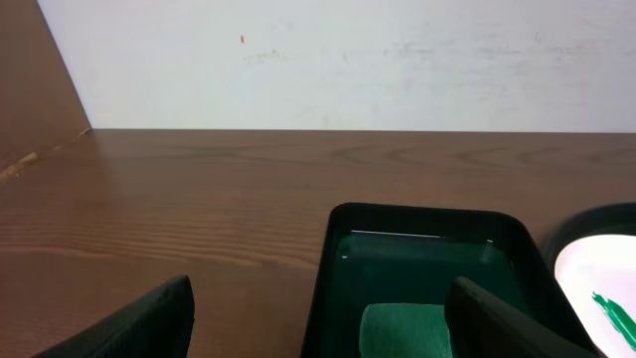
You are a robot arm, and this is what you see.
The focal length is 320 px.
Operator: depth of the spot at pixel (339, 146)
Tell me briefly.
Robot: It's 55.3 cm away.
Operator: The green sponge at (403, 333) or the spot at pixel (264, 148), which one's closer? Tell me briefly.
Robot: It looks like the green sponge at (403, 333) is nearer.
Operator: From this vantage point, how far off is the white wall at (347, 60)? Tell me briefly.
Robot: That's 54.7 cm.
